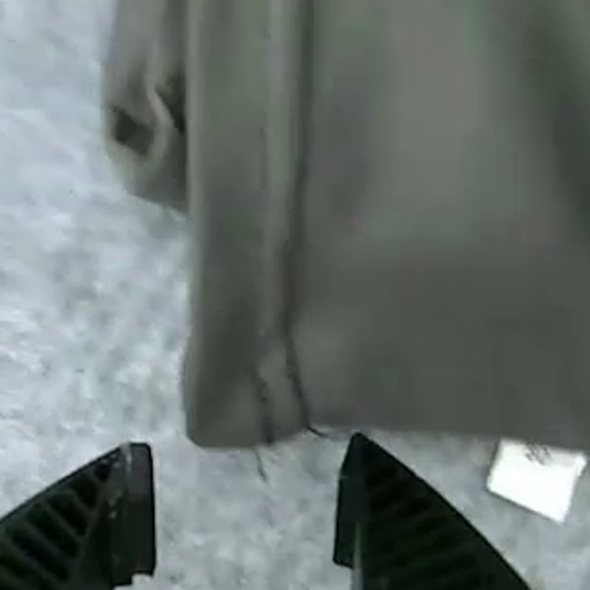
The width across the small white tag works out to 17 millimetres.
